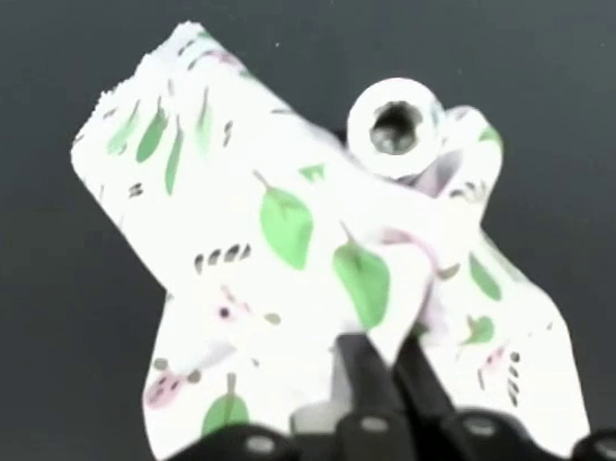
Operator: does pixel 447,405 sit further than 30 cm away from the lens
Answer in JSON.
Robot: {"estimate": false}
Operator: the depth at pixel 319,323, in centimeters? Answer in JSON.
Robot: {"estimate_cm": 16.5}
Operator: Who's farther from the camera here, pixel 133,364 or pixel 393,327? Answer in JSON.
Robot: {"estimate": "pixel 133,364"}
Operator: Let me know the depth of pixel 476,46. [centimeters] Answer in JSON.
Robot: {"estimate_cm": 36.9}
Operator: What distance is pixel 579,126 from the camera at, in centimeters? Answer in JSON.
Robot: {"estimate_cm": 38.5}
